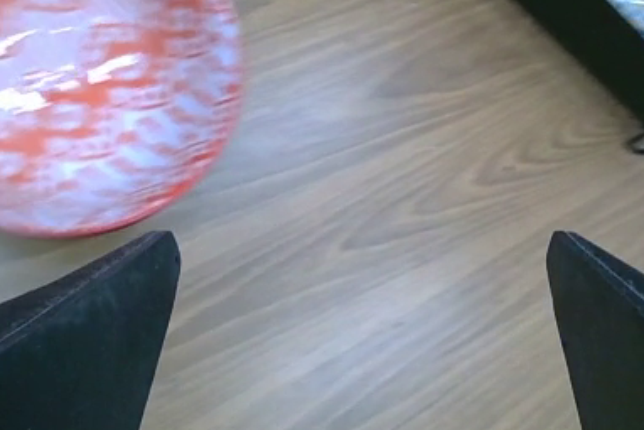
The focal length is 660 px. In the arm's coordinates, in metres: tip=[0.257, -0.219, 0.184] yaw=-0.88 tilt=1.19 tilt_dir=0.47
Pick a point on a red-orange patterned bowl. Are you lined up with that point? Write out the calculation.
Red-orange patterned bowl: pixel (44, 58)
Where the gripper would land if it went straight down: (189, 294)
Error right in the image: about -0.068 m
Error up in the image: about 0.084 m
Image right, in the arm's axes = (cos(yaw), sin(yaw)) = (cos(-0.88), sin(-0.88)) = (0.637, -0.771)
Image up, in the arm's axes = (-sin(yaw), cos(yaw)) = (0.771, 0.637)
Move = error right * image right + error up * image up = -0.068 * (0.637, -0.771) + 0.084 * (0.771, 0.637) = (0.021, 0.106) m
New position = tip + move = (0.257, -0.219) + (0.021, 0.106) = (0.278, -0.113) m
Length of the move = sqrt(0.021^2 + 0.106^2) = 0.108 m
Lined up (within 0.02 m)? 0.108 >= 0.02, so no
